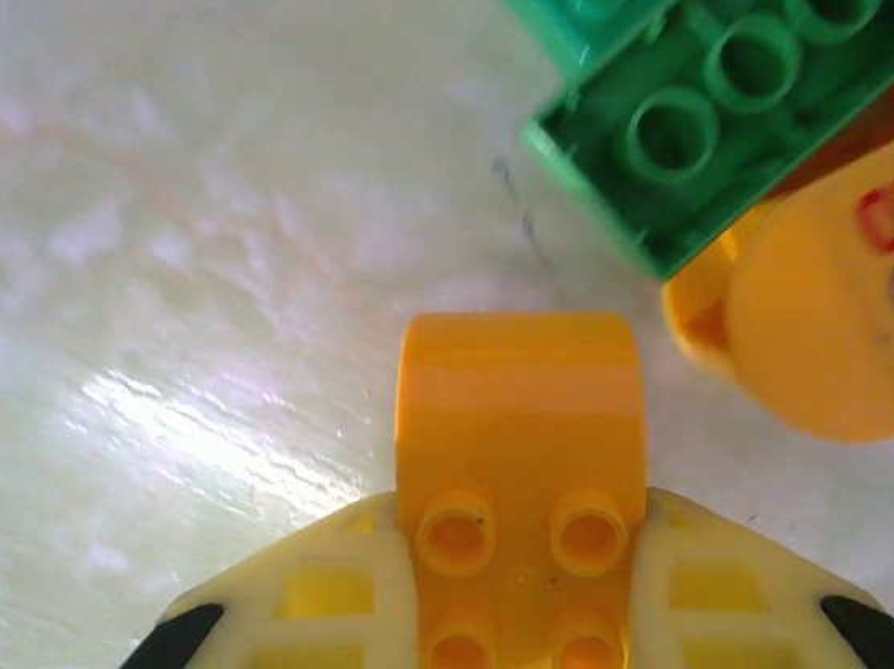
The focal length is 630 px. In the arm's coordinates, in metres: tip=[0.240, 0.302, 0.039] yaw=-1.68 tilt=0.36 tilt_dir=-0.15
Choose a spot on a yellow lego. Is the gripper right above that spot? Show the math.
Yellow lego: pixel (522, 548)
Spot straight below the gripper: (518, 529)
Error right in the picture ≈ 0.000 m
Error up in the picture ≈ 0.004 m
Picture right, in the arm's axes = (cos(yaw), sin(yaw)) = (cos(-1.68), sin(-1.68)) = (-0.109, -0.994)
Picture up, in the arm's axes = (-sin(yaw), cos(yaw)) = (0.994, -0.109)
Move = error right × picture right + error up × picture up = 0.000 × (-0.109, -0.994) + 0.004 × (0.994, -0.109) = (0.004, 0.000) m
Goal = tip + move = (0.240, 0.302) + (0.004, 0.000) = (0.244, 0.302) m
Distance to move = √(0.004² + 0.000²) = 0.004 m
Lined up (within 0.02 m)? 0.004 < 0.02, so yes
